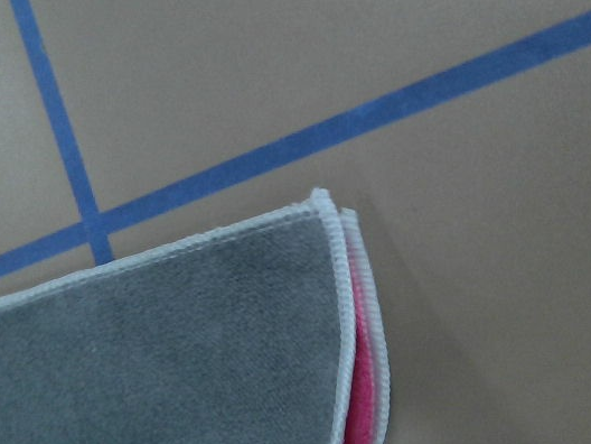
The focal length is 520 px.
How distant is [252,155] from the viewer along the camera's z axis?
199 millimetres

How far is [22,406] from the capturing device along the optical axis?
0.22 metres

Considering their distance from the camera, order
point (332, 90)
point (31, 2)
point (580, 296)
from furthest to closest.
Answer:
point (31, 2)
point (332, 90)
point (580, 296)

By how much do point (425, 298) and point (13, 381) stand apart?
18.1 cm

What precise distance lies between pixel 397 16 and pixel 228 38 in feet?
0.21

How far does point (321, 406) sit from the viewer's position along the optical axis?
0.595ft

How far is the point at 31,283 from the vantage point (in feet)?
0.77

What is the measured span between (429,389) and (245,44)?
0.14 m

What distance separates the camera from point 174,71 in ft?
0.68

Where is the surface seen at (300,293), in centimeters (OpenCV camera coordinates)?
(0.2, 2.6, 18.6)

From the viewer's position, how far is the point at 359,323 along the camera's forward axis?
18.2 centimetres

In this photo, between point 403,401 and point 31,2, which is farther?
point 31,2

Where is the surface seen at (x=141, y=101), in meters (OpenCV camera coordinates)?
(-0.064, -0.050, 0.214)

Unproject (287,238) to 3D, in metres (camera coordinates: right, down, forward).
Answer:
(-0.003, 0.006, 0.188)

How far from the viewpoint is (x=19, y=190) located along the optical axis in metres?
0.24

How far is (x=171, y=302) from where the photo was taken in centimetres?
20.1

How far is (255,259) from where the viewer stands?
19.2cm

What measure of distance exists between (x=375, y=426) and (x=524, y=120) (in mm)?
115

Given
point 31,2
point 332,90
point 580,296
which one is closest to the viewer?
point 580,296

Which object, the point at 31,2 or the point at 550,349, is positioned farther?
the point at 31,2

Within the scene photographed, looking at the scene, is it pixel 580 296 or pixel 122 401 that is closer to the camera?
pixel 580 296

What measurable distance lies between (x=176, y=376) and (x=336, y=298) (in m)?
0.07

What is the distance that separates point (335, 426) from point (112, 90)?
6.34 inches
